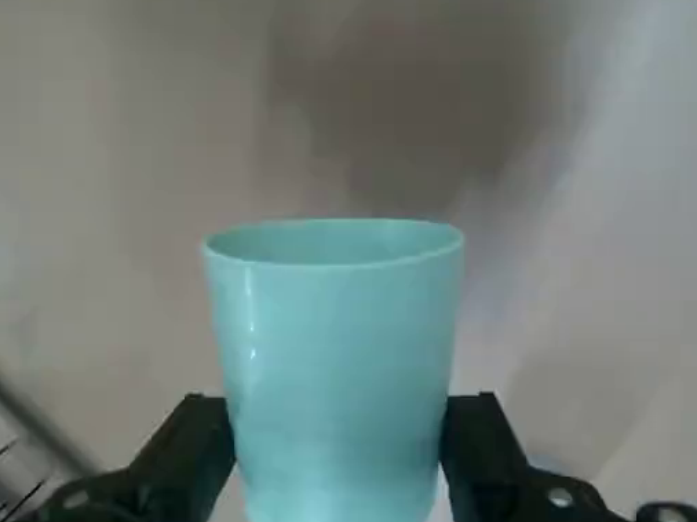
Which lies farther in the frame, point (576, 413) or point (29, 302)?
point (29, 302)

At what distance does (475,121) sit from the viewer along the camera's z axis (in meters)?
0.25

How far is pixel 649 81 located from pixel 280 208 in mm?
197

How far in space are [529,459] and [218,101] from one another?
0.940 feet

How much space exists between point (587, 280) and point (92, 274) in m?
0.32

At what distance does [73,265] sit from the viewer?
37.6 centimetres

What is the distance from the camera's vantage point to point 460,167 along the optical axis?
26.4 centimetres

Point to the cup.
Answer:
(331, 358)

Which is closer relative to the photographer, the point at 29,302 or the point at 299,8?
the point at 299,8

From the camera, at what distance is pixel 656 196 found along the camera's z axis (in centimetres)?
24.3

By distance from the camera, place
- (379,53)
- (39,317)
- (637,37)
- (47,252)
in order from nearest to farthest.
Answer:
(637,37), (379,53), (47,252), (39,317)

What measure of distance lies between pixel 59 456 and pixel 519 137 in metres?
0.46

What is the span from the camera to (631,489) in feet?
1.07

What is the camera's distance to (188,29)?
27.4cm

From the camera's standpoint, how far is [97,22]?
28.7 cm

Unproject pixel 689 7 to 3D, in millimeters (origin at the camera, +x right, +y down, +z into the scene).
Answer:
(140, -104, 206)

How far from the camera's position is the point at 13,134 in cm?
33.9

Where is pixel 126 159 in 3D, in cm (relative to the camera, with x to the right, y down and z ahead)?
(-13.3, -6.1, 32.2)
